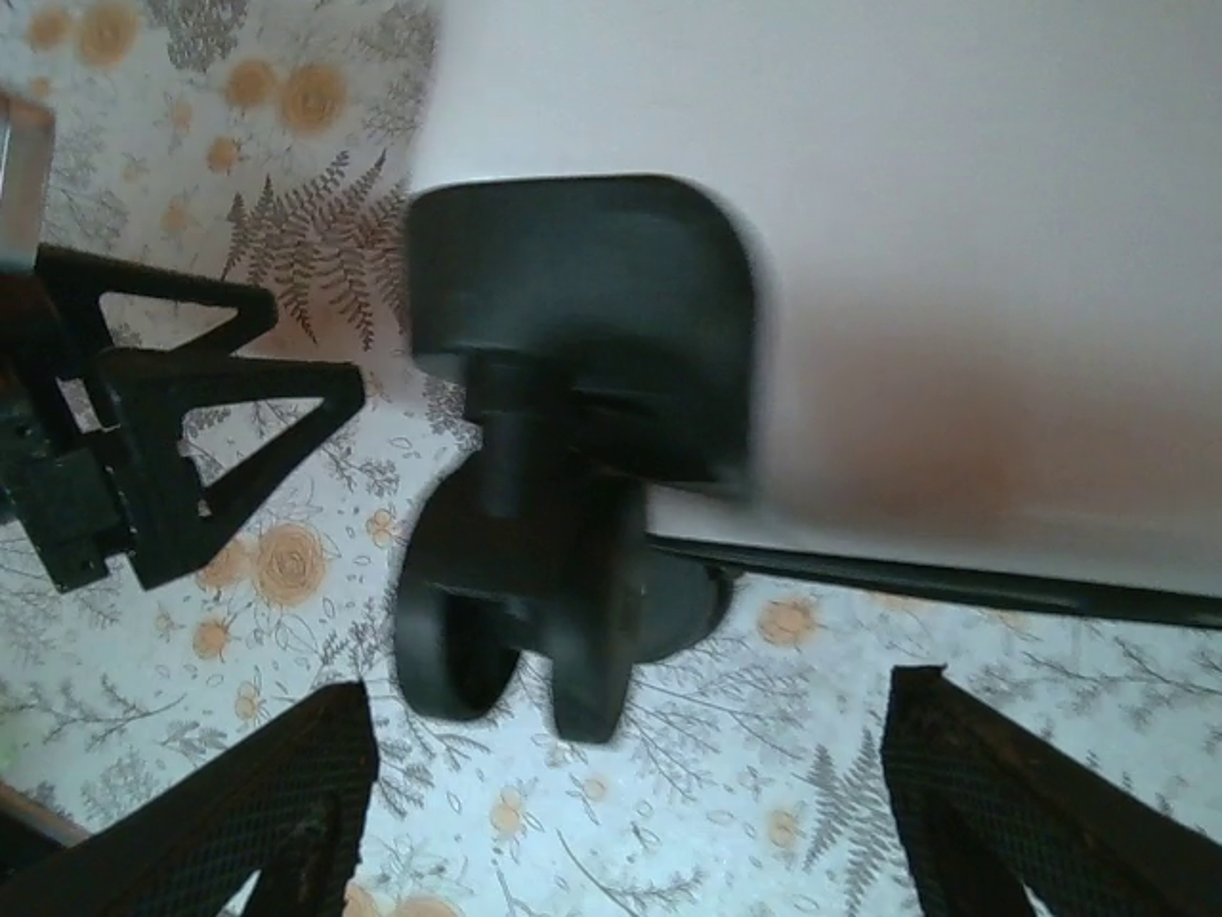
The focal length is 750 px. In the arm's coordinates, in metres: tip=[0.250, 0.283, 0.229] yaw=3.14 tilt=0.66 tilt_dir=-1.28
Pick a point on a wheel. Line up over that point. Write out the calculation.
Wheel: pixel (554, 631)
Going straight down, the gripper lands at: (743, 622)
Gap right in the image ≈ -0.022 m
Gap up in the image ≈ 0.008 m
Image right, in the arm's axes = (cos(yaw), sin(yaw)) = (cos(3.14), sin(3.14)) = (-1.000, 0.002)
Image up, in the arm's axes = (-sin(yaw), cos(yaw)) = (-0.002, -1.000)
Move = gap right × image right + gap up × image up = -0.022 × (-1.000, 0.002) + 0.008 × (-0.002, -1.000) = (0.022, -0.008) m
Target = tip + move = (0.250, 0.283) + (0.022, -0.008) = (0.272, 0.275) m
Length of the move = √(0.022² + (-0.008)²) = 0.023 m
Lined up to begin with (within 0.02 m)? 0.023 ≥ 0.02, so no
